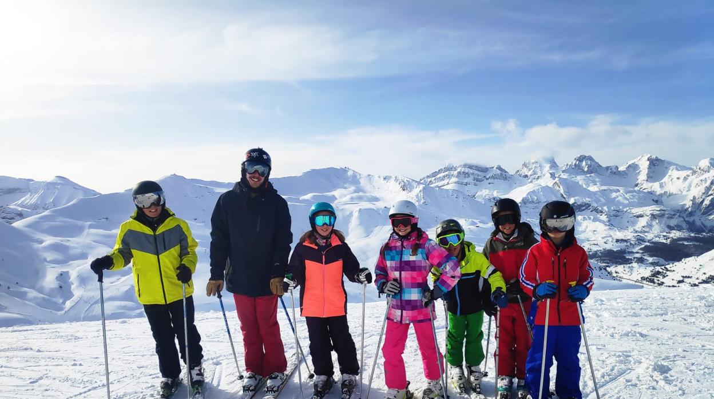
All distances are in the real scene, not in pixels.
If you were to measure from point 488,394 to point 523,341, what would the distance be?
2.24 ft

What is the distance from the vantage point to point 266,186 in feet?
14.7

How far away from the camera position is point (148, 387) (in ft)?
15.1

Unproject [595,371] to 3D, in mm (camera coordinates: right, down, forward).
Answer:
(2903, 2096, 4738)

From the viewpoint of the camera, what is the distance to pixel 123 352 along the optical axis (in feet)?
20.6

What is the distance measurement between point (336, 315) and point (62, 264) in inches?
3428

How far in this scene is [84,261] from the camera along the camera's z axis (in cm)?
7275

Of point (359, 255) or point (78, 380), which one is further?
point (359, 255)

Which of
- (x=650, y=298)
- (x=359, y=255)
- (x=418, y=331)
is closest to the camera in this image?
(x=418, y=331)

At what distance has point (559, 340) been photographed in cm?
366

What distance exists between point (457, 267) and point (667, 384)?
2.87m

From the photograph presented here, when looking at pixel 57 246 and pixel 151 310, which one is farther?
pixel 57 246

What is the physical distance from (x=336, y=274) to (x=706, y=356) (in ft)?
17.2

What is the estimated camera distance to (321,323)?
418 centimetres

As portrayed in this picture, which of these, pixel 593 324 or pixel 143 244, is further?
pixel 593 324

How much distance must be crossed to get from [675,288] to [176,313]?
13.9 metres

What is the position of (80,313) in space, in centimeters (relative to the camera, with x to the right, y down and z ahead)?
(-3496, 1443, 4928)

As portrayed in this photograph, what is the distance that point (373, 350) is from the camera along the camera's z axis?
19.4ft

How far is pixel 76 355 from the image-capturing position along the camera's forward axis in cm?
614

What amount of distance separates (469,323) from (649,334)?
4.31m

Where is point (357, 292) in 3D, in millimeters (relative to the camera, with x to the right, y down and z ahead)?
(35, 11371, 47688)

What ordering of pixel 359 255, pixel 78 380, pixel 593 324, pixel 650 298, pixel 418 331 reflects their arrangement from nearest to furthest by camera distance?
pixel 418 331 < pixel 78 380 < pixel 593 324 < pixel 650 298 < pixel 359 255

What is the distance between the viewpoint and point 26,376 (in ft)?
17.2
